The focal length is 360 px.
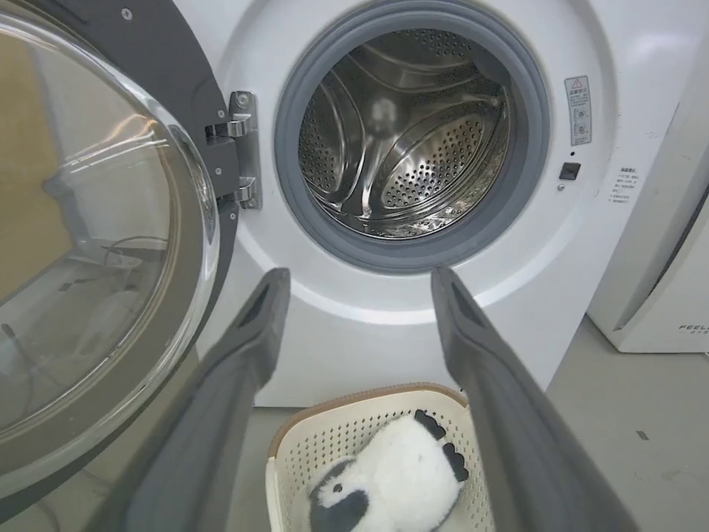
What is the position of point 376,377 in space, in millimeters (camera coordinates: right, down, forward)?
(36, 189, 614)

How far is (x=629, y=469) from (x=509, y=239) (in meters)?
0.494

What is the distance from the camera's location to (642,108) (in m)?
0.390

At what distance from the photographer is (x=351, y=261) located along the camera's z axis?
519mm

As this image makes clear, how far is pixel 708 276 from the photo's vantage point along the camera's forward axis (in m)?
0.702

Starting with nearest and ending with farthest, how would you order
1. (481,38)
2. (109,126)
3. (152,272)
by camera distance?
1. (109,126)
2. (152,272)
3. (481,38)

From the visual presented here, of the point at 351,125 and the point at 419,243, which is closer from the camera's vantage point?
the point at 419,243

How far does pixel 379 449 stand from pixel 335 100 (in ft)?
2.120

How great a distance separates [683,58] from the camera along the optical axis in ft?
1.182

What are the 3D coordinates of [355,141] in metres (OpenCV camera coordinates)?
(0.001, -0.276, 0.792)

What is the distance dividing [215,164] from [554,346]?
0.575 metres

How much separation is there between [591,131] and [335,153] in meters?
0.514

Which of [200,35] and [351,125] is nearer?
[200,35]

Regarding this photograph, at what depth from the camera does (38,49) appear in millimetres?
208

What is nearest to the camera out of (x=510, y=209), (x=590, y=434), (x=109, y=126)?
(x=109, y=126)

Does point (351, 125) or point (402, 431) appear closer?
point (402, 431)

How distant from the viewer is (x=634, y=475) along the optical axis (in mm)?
598

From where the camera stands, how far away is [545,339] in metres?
0.577

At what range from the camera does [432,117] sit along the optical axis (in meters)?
0.735

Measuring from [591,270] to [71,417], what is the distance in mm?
620

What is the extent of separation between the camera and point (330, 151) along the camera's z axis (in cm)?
79.7

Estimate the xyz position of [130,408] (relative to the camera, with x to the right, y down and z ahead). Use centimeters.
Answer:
(-18.0, 11.5, 29.1)

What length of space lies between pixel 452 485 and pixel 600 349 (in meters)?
0.623
